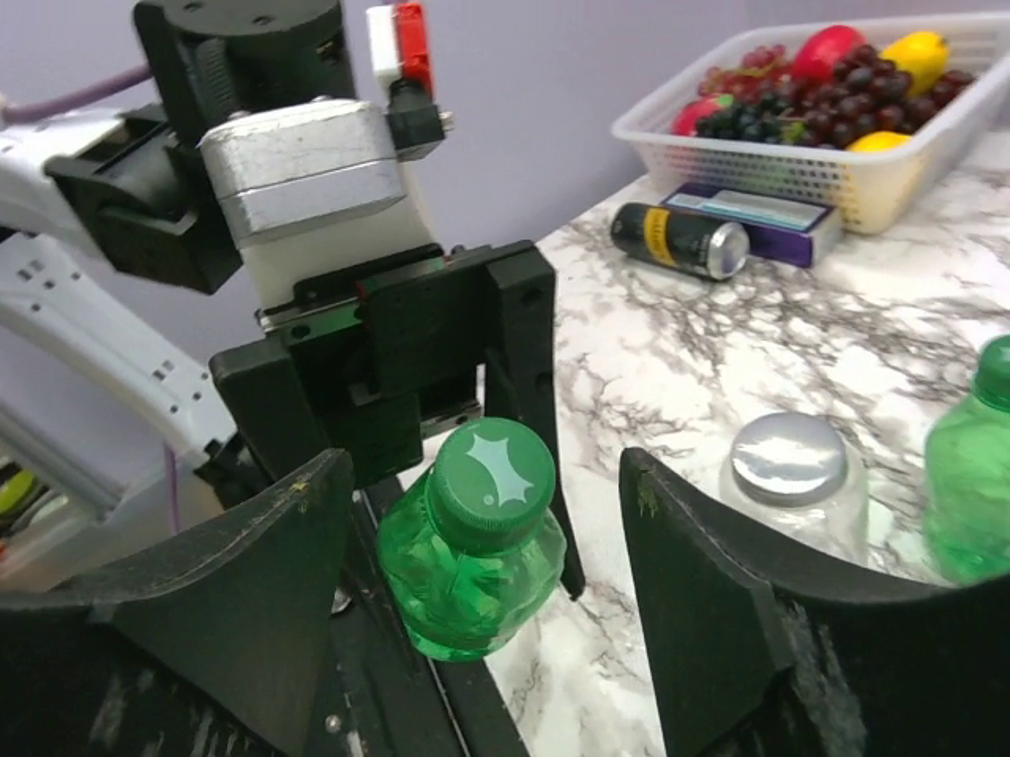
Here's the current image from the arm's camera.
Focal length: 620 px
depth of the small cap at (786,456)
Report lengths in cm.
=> 30.3 cm.
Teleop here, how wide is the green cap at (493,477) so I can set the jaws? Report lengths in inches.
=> 1.1 in.
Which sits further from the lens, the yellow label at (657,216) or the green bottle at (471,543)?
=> The yellow label.
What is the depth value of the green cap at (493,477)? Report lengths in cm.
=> 14.7 cm.
